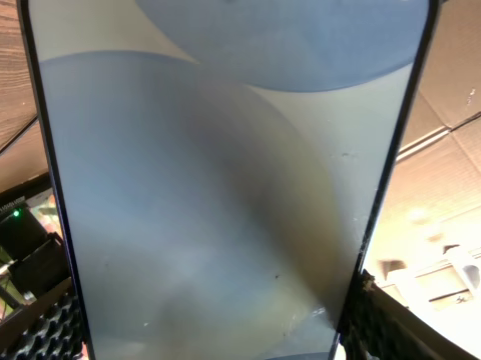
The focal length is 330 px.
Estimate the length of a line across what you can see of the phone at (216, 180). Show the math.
True span ≈ 7.6 cm
Edge pixels: (52, 180), (387, 180)
Span in pixels = 387 − 52 = 335 px
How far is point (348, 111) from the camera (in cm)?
6.6
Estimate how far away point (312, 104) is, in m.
0.066
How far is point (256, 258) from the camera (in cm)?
8.3
